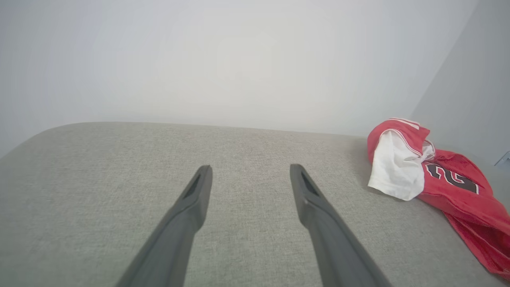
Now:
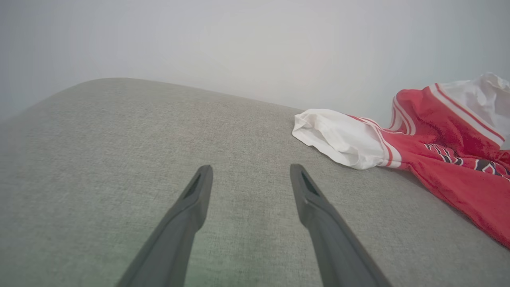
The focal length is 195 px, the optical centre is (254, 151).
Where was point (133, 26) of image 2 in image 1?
[79, 69]
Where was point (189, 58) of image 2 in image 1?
[143, 92]
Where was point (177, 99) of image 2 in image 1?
[136, 142]
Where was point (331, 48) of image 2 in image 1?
[274, 70]
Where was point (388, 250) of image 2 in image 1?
hidden
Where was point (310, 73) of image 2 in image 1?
[260, 92]
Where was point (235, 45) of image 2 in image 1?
[186, 76]
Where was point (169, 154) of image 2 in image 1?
[138, 203]
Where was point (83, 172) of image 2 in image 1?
[59, 237]
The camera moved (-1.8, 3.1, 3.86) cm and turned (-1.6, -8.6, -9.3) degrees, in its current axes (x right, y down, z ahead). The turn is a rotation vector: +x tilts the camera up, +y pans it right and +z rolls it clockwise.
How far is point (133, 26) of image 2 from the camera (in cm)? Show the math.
In image 1: (79, 69)
Lens distortion: too large to triangulate
Depth ≈ 43.1 cm
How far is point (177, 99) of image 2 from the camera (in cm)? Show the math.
In image 1: (136, 142)
Lens distortion: small
Corrected for the turn = (136, 142) rotated by (1.6, 8.6, 9.3) degrees = (176, 122)
Parallax in y = 122 − 99 = 23 px
Pixels from centre = 122 − 151 = -29 px
Depth = (focal length × move down − pixels from centre × move ahead) / parallax = (195 × 3.1 − (-29) × 3.86) / 23 = (604.5 − (-111.94)) / 23 = 716.44 / 23 = 31.1 cm
